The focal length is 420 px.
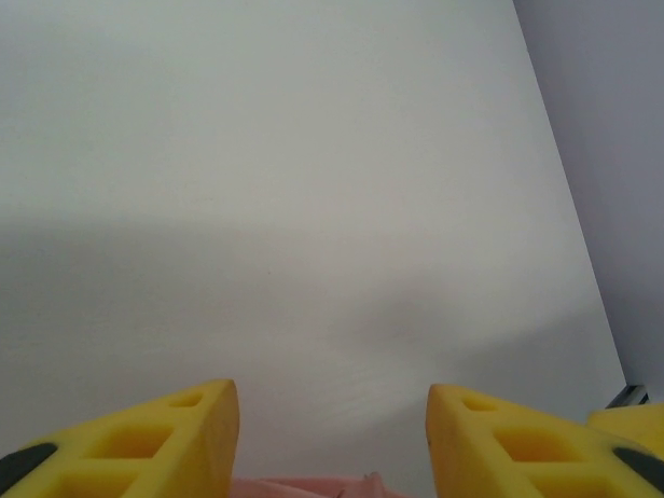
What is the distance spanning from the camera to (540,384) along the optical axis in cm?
34.4

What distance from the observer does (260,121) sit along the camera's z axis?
0.205 m

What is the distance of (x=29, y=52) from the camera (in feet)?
0.464

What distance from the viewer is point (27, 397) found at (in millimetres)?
118

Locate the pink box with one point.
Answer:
(316, 494)

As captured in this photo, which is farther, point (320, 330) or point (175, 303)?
point (320, 330)

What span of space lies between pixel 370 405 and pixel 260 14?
210 mm

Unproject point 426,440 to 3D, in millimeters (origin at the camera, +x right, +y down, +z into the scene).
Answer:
(51, 104, 229)

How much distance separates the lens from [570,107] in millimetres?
675

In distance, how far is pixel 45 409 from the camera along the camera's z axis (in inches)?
4.71

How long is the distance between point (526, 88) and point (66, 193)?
0.538 metres

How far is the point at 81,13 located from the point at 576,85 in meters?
0.727

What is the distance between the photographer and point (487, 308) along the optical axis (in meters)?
0.312

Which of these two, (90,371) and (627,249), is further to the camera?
(627,249)

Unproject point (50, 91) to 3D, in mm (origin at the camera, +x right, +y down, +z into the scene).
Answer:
(-96, -54, 143)

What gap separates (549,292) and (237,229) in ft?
1.121

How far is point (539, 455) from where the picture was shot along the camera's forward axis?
72 mm

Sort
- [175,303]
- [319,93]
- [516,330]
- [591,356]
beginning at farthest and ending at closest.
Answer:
[591,356] → [516,330] → [319,93] → [175,303]
